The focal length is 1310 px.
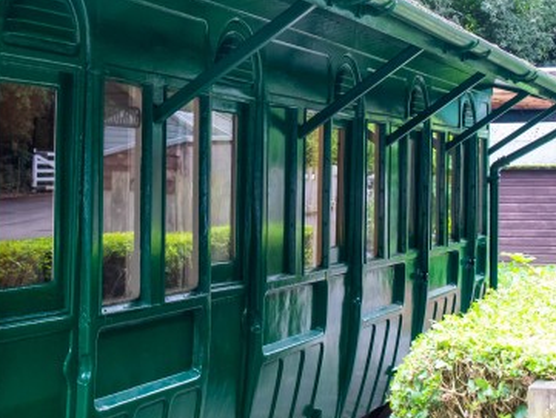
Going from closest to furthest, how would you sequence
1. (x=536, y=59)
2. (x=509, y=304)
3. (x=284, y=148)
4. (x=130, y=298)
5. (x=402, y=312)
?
(x=509, y=304), (x=130, y=298), (x=284, y=148), (x=402, y=312), (x=536, y=59)

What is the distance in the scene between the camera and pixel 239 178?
7195 mm

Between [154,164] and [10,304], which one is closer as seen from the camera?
[10,304]

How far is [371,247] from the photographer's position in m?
9.85

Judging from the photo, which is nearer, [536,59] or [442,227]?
[442,227]

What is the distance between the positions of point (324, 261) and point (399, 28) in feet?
6.56

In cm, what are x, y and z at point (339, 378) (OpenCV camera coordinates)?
(42, 116, 899)

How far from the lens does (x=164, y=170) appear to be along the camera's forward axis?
6114mm

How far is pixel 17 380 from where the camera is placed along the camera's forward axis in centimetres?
480

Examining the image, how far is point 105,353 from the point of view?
5.52 m

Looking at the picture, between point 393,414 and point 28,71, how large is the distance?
201 cm

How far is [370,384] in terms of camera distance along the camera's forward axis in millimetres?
9817

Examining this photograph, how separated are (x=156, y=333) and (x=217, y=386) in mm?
817

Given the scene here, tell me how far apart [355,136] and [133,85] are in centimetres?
360

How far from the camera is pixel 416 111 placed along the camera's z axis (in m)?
11.0

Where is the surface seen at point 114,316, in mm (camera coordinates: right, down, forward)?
(-686, 453, 5509)

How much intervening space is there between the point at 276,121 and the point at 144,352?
2188mm

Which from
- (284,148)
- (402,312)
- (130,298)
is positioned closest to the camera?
(130,298)

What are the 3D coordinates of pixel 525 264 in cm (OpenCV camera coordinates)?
(320, 72, 1711)

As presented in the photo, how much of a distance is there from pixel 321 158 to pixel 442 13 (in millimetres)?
21836

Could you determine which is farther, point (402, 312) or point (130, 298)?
point (402, 312)

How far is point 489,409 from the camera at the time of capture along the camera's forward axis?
3.41m

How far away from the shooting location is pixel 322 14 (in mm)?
7596
